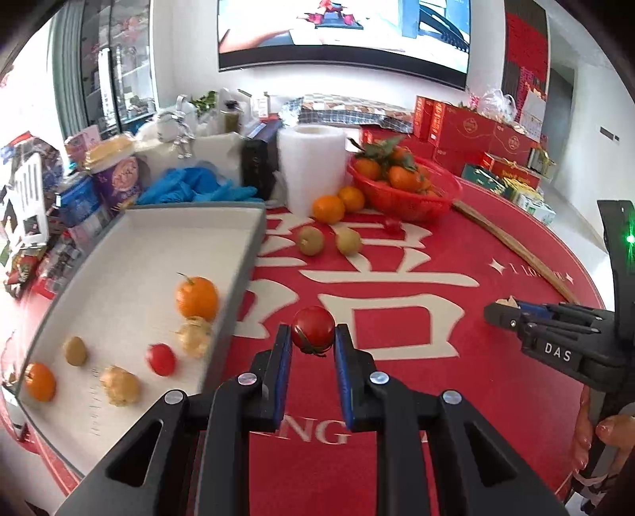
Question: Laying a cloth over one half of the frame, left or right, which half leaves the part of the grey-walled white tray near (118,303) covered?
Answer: Left

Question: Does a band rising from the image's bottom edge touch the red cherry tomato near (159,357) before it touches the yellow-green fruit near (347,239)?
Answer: Yes

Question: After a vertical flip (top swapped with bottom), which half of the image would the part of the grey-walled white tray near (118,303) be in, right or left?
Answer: Left

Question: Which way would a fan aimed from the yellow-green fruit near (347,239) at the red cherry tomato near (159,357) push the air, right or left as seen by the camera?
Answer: Left

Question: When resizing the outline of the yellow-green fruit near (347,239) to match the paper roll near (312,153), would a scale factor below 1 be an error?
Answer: Yes

